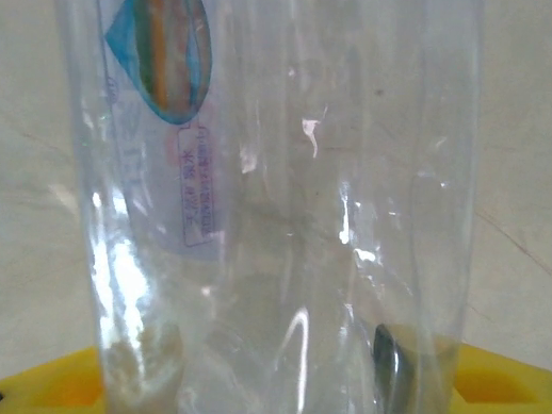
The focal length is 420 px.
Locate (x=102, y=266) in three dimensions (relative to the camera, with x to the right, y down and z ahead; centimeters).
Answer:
(-6.2, 2.1, 15.0)

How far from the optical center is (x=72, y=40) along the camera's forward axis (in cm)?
13.5

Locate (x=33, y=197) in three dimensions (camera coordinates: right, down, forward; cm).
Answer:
(-8.4, -0.3, 14.3)

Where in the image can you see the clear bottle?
(278, 188)

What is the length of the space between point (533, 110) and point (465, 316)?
7.7cm

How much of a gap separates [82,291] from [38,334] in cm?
2.4

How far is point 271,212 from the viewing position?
14.8 centimetres

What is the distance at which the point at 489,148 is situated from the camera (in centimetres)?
14.4

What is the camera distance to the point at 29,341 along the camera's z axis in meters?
0.152

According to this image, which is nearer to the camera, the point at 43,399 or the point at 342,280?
the point at 43,399

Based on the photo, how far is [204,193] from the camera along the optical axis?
0.147 m

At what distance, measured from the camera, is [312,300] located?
151 millimetres

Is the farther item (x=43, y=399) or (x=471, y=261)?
(x=471, y=261)

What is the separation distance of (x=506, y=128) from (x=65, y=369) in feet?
0.482

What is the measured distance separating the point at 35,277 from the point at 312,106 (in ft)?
0.376

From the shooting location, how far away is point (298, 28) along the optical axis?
5.40 inches

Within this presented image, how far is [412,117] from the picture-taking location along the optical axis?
0.143m
